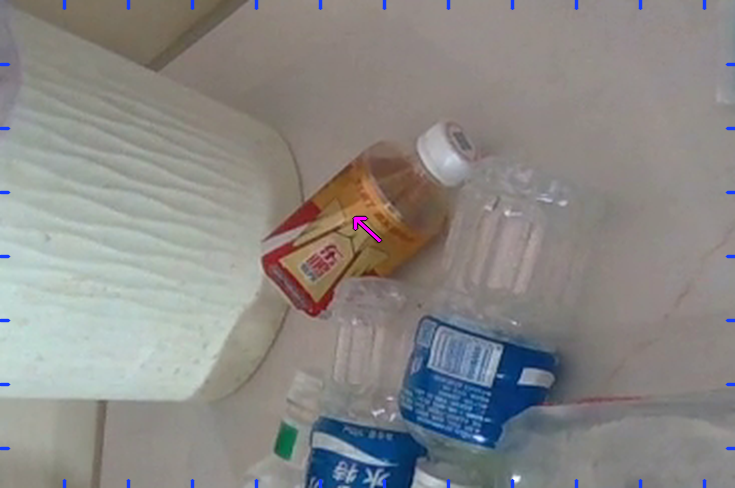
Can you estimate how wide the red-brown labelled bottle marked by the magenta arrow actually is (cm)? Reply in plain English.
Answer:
A gripper closing on the red-brown labelled bottle marked by the magenta arrow needs an opening of about 6 cm.
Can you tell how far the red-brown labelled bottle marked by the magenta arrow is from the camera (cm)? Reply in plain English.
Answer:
In camera coordinates, the red-brown labelled bottle marked by the magenta arrow has a depth of 40 cm.
